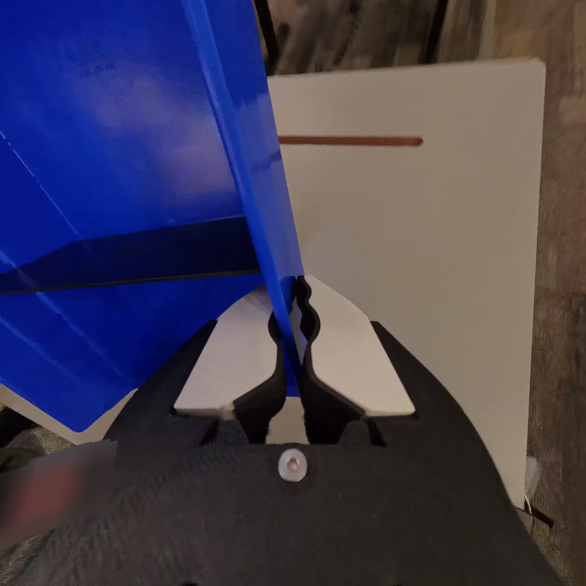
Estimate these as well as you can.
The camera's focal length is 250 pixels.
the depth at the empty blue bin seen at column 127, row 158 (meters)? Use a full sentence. The empty blue bin seen at column 127, row 158 sits 0.155 m from the camera.
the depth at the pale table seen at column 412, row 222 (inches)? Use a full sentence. The depth of the pale table seen at column 412, row 222 is 14.0 in.
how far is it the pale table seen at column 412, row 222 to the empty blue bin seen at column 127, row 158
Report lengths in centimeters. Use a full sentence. A straight line from the pale table seen at column 412, row 222 to the empty blue bin seen at column 127, row 158 would be 34.2 cm long.
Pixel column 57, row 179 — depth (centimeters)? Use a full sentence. In camera coordinates, pixel column 57, row 179 has a depth of 17.1 cm.
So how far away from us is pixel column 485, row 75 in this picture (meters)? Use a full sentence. Pixel column 485, row 75 sits 0.399 m from the camera.
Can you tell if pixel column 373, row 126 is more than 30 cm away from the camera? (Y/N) Y
